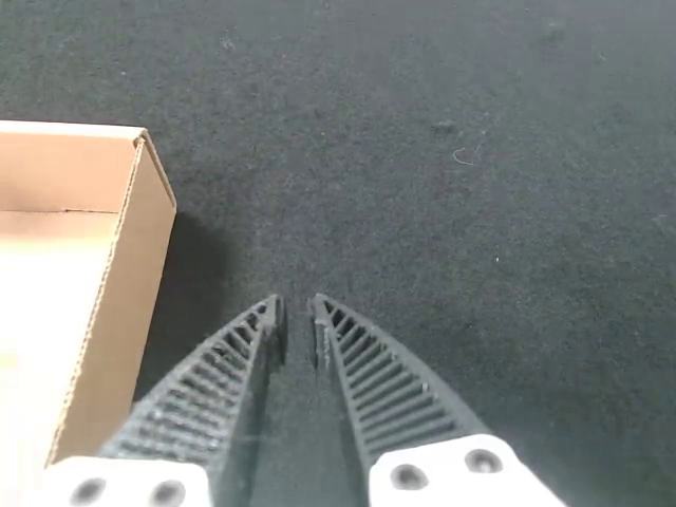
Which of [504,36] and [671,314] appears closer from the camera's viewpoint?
[671,314]

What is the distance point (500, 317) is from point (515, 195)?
65mm

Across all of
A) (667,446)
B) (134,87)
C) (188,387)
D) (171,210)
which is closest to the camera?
(188,387)

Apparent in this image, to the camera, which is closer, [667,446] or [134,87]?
[667,446]

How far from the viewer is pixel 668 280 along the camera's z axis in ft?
0.672

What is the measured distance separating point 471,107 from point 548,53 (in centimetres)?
6.9

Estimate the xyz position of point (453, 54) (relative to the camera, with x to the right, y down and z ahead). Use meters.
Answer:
(0.071, -0.112, 0.279)

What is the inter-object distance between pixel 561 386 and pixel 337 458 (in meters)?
0.088

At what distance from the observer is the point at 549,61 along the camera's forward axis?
277mm

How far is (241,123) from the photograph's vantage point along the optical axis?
0.816ft

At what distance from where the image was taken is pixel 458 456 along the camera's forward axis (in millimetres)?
79

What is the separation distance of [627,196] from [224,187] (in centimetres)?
19.1

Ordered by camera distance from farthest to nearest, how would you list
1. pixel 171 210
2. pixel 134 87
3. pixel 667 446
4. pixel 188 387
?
pixel 134 87, pixel 171 210, pixel 667 446, pixel 188 387

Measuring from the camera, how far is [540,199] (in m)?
0.226

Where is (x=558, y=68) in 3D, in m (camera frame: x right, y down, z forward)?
(0.130, -0.103, 0.274)

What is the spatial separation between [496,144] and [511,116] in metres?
0.022

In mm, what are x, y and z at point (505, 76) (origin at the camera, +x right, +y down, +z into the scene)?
(98, -96, 270)

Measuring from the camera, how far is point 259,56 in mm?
276

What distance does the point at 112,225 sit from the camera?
0.212 metres

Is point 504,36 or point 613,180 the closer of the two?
point 613,180

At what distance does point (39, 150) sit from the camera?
0.602 ft

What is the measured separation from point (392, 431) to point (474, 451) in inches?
0.59

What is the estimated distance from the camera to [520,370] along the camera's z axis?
184 mm
